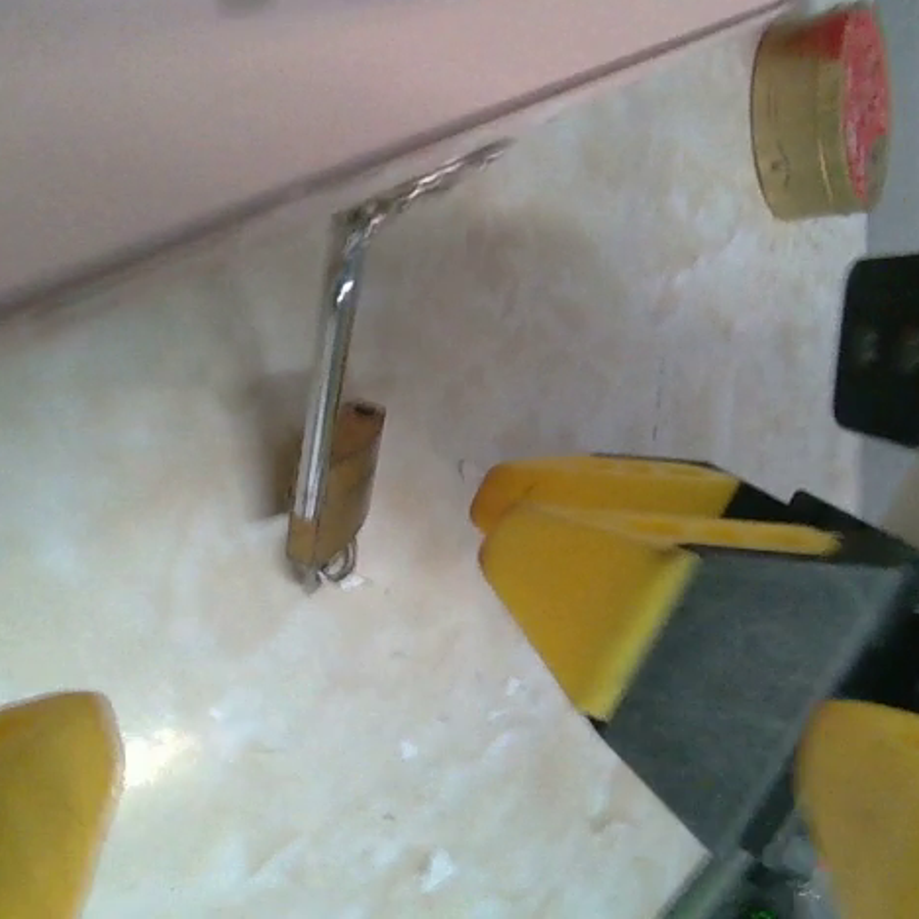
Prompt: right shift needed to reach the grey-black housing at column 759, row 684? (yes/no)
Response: Yes

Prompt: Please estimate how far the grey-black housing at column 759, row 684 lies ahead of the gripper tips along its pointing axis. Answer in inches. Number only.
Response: 1.2

